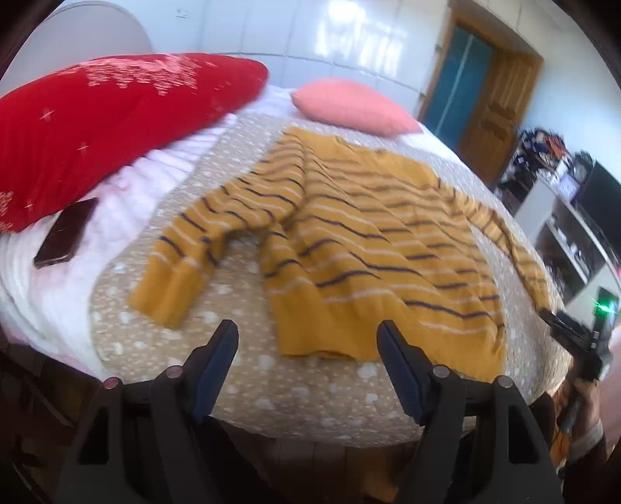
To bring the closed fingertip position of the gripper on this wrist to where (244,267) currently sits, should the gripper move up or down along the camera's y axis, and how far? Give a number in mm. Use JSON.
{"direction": "up", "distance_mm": 27}

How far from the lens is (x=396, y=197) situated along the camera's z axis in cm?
35.4

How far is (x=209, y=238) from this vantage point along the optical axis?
19.2 centimetres

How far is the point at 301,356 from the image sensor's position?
0.170 metres

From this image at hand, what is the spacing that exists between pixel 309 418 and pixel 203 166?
38.0cm

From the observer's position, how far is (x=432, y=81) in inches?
69.07

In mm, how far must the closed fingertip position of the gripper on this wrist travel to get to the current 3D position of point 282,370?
70

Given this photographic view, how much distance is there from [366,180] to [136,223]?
0.363 metres

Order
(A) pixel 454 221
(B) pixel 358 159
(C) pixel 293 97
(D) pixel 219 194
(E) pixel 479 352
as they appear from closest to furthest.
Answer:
(E) pixel 479 352
(D) pixel 219 194
(A) pixel 454 221
(B) pixel 358 159
(C) pixel 293 97

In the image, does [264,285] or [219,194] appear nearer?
[264,285]

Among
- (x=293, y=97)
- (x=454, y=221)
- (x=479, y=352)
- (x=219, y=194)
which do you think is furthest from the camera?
(x=293, y=97)

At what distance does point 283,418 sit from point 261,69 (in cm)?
115.4

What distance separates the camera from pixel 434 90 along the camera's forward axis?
2.007 metres

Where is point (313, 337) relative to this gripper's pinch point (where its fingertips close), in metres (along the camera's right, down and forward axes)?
(0.004, 0.023, 0.040)

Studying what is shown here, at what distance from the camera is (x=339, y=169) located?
1.339 ft

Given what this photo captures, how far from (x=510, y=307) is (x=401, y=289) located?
0.807 feet

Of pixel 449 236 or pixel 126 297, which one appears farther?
pixel 449 236

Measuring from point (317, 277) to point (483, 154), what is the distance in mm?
2946

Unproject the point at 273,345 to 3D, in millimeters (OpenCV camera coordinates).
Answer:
(-28, 70, 184)

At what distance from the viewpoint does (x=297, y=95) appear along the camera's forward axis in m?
0.547

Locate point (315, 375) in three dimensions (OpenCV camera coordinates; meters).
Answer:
(0.006, 0.093, 0.176)

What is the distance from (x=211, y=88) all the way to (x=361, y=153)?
14.92 inches

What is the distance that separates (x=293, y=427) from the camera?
15.0cm

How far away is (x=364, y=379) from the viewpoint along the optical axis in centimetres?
18.0

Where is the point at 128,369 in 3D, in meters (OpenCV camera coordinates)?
(-0.149, 0.091, 0.141)

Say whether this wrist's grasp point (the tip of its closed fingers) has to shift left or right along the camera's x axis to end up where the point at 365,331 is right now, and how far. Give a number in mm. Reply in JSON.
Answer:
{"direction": "right", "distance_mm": 47}

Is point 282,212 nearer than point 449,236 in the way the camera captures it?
Yes
